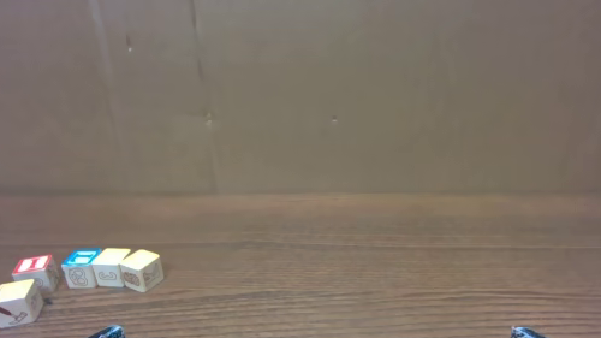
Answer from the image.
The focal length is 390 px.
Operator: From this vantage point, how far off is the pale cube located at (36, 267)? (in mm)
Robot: Estimated at 400 millimetres.
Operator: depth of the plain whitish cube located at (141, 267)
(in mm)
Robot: Close to 402 millimetres.
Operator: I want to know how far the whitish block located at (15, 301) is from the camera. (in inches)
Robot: Approximately 14.1 inches.
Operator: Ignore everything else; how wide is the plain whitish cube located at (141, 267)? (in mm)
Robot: 39 millimetres
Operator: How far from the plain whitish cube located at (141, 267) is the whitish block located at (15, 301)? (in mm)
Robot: Straight line: 111 millimetres.
